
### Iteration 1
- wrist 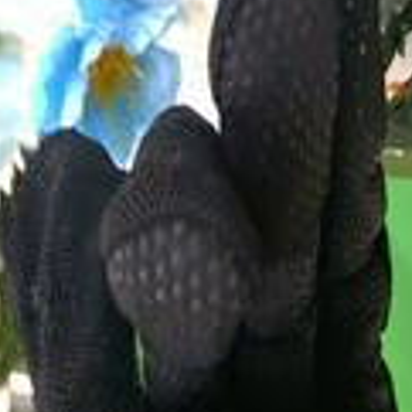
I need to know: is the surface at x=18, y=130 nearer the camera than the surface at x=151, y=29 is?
no


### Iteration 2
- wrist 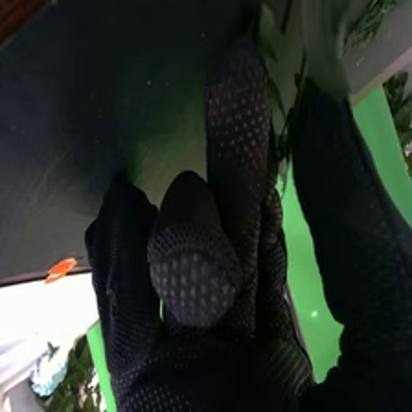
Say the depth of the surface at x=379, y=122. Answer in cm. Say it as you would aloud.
one hundred seventeen centimetres

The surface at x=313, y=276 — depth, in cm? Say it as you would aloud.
one hundred twenty-three centimetres

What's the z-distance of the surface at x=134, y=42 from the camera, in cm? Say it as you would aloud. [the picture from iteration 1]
twelve centimetres

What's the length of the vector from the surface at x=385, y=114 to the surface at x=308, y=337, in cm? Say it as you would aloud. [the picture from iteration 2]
eighty-four centimetres

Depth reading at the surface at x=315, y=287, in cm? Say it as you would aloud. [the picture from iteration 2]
one hundred twenty-three centimetres

